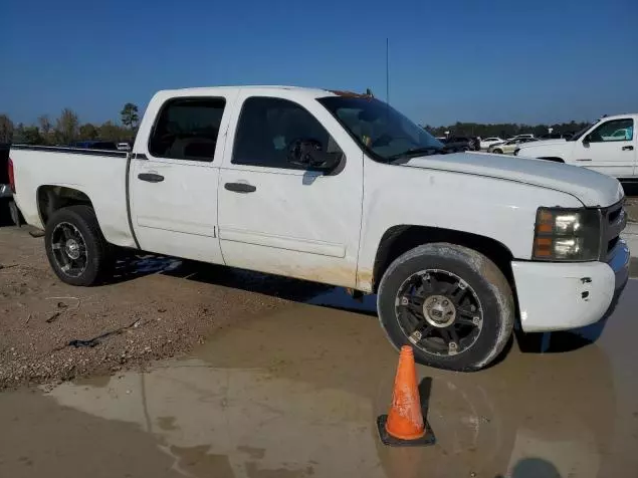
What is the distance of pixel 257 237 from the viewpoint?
466 cm

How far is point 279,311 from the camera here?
5.48 meters

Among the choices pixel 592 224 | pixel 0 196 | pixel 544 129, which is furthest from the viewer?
pixel 544 129

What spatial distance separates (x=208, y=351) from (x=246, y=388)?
76 cm

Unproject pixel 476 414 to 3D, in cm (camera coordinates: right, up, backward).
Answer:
(94, -104, -349)

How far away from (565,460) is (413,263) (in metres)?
1.52

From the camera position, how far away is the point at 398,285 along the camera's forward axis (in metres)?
4.07

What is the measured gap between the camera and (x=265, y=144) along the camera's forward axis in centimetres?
470

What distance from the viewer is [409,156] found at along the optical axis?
447 cm

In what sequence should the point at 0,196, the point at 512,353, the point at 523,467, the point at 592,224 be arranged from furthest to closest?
1. the point at 0,196
2. the point at 512,353
3. the point at 592,224
4. the point at 523,467

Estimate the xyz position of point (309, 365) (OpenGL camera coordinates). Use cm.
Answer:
(-7, -91, -426)

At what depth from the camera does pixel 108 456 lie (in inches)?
120

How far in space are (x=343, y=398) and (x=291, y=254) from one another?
126 centimetres

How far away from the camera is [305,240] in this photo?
175 inches

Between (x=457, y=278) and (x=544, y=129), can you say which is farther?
(x=544, y=129)

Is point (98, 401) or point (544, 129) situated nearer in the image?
point (98, 401)

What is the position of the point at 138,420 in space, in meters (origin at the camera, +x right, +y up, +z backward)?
(-1.06, -1.06, -3.43)

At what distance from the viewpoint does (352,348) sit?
4.55 meters

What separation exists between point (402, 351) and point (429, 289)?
0.83 m

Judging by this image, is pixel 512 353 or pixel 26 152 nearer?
pixel 512 353

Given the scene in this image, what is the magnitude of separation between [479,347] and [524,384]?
1.32ft

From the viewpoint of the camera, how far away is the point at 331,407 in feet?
11.8

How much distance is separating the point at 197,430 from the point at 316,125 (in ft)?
7.85
